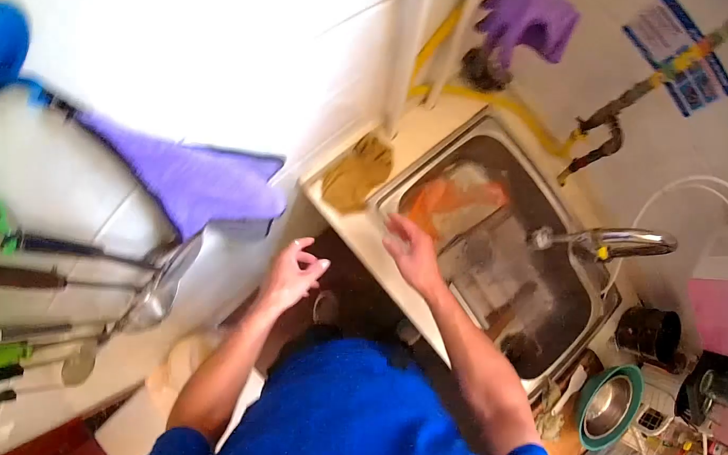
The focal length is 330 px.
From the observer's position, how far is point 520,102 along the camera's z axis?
0.712 m

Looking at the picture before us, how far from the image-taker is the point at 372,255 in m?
0.722

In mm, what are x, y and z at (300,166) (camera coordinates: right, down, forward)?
(-125, -122, 629)

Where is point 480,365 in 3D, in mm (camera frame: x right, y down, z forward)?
(166, 190, 408)

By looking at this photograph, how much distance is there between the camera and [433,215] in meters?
0.903

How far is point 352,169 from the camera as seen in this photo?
2.351 feet

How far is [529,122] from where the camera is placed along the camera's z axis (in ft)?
2.385

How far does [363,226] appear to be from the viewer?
0.725 metres

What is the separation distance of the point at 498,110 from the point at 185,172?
73.5 centimetres

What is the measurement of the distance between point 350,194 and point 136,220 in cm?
46.2

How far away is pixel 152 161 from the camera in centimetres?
21.0

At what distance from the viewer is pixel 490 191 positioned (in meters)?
0.916

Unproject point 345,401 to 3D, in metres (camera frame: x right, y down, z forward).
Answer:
(-0.020, 0.198, 0.334)

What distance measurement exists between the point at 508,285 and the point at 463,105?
0.535 meters

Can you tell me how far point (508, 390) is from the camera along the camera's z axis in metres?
0.370
